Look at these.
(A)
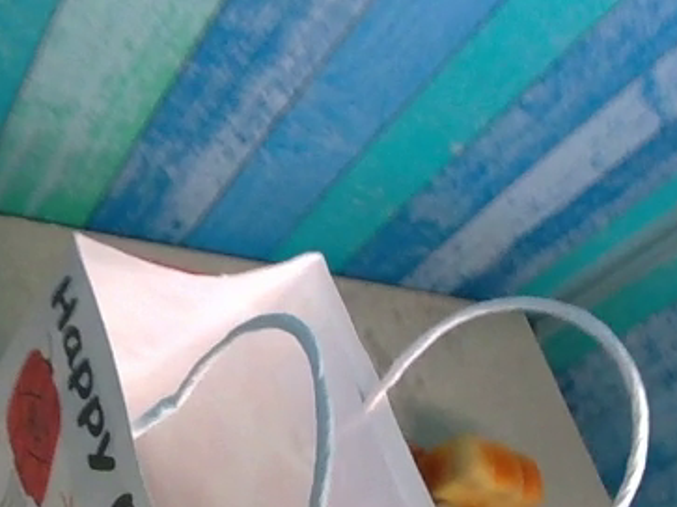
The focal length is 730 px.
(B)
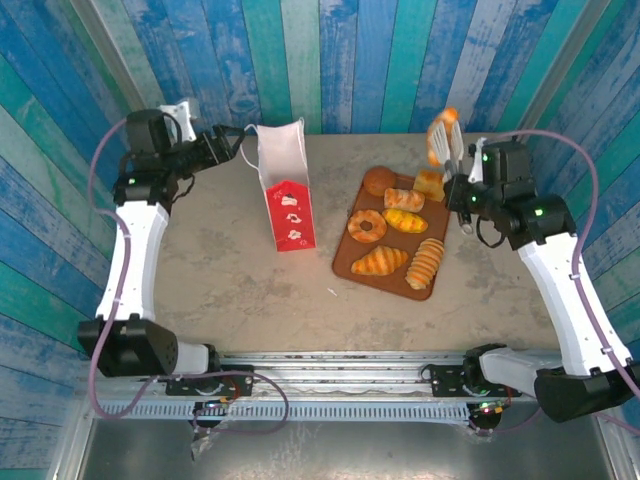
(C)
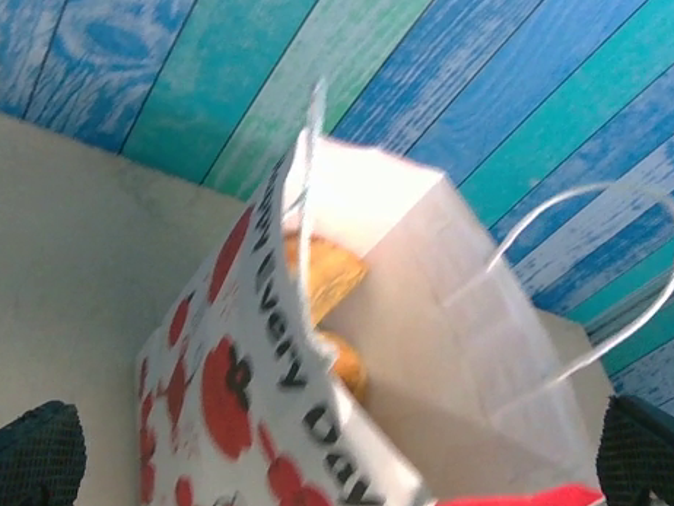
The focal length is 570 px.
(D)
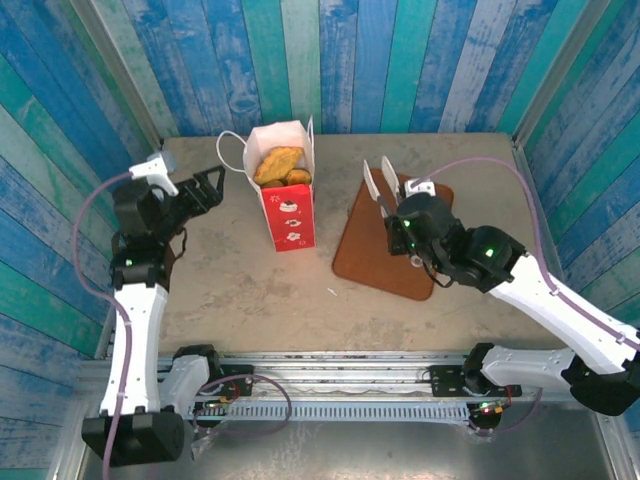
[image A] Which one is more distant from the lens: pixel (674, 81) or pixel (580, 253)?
pixel (580, 253)
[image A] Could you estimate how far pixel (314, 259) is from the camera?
296 millimetres
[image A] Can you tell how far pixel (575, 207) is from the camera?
837 millimetres
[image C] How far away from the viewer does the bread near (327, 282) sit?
370 millimetres
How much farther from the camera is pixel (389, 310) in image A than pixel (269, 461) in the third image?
545 millimetres
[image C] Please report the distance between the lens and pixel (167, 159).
619 millimetres
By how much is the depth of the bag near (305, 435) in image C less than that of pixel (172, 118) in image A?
325 millimetres
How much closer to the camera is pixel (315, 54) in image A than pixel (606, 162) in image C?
178 millimetres
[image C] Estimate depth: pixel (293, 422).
228 millimetres
